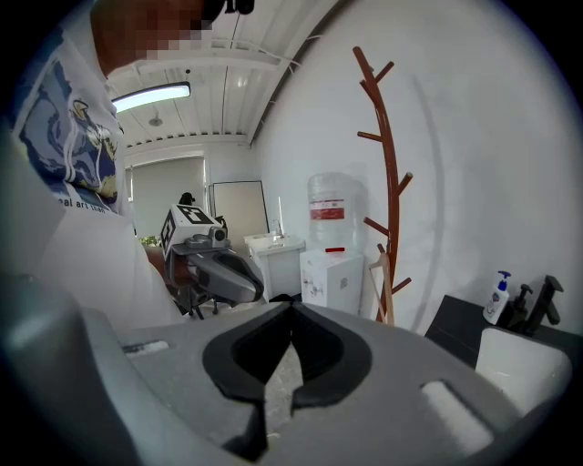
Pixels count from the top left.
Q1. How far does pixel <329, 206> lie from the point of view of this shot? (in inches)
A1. 26.7 in

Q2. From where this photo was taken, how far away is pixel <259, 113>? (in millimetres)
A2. 1715 mm

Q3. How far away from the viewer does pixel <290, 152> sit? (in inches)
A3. 54.2 in

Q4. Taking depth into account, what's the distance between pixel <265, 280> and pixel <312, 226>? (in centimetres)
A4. 82.2 cm

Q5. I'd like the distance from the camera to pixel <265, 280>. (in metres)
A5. 1.294 m

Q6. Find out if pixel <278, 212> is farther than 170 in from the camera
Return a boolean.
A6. False

